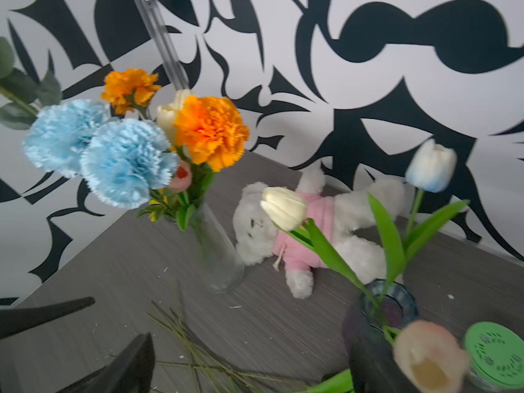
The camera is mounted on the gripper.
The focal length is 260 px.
How much jaw opening does the cream tulip at (285, 207) require? In cm, please.
Answer:
I'd estimate 4.3 cm.
Please work out how wide the orange marigold at (212, 131) is. In cm, please.
Answer:
About 6.7 cm, judging by the image.
Camera distance of the orange marigold at (212, 131)? In cm, please.
Answer:
That's 24.5 cm.
